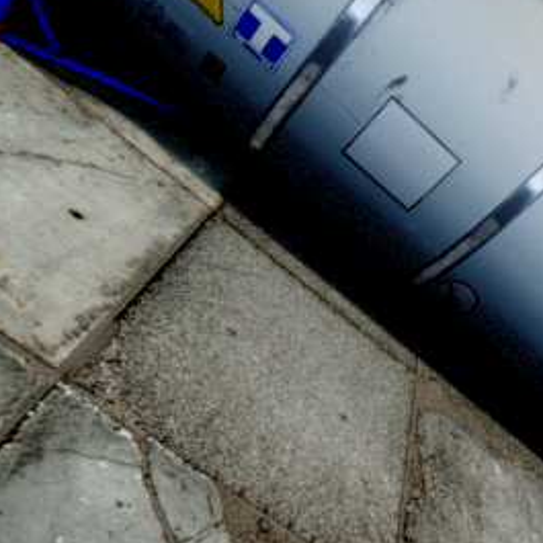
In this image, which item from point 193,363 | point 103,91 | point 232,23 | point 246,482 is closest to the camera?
point 246,482

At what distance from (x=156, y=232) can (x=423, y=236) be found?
1754 millimetres

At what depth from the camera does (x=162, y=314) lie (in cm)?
378

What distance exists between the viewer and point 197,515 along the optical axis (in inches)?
118

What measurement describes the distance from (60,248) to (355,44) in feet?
6.69

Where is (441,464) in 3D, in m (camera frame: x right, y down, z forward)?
(1.19, 1.35, 4.39)

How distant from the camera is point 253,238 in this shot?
4895mm

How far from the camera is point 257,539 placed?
3.09 metres

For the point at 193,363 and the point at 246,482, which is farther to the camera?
the point at 193,363

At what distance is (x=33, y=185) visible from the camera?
389 cm

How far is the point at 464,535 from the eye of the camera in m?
3.99

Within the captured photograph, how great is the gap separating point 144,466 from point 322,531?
100cm

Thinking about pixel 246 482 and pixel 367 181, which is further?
pixel 367 181

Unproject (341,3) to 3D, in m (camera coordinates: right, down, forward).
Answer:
(0.43, -1.56, 3.89)

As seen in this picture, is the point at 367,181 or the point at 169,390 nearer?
the point at 169,390

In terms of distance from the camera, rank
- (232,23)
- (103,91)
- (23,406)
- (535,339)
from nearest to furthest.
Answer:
(23,406), (232,23), (535,339), (103,91)

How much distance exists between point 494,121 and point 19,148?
2.77 metres

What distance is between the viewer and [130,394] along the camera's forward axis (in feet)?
10.7

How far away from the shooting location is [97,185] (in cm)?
422

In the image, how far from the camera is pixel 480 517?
4231mm

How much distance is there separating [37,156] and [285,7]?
1.67 m

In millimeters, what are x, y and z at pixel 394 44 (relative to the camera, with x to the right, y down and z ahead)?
(752, -1352, 3905)

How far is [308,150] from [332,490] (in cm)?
221
